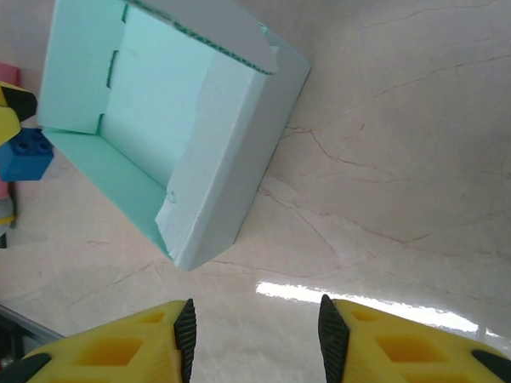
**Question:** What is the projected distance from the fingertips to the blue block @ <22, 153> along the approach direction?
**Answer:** 19.3 centimeters

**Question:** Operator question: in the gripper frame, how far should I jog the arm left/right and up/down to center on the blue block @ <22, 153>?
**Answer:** left 19.4 centimeters, then down 2.1 centimeters

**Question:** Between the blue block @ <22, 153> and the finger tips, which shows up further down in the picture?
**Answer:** the finger tips

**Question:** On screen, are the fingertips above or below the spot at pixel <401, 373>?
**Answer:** above

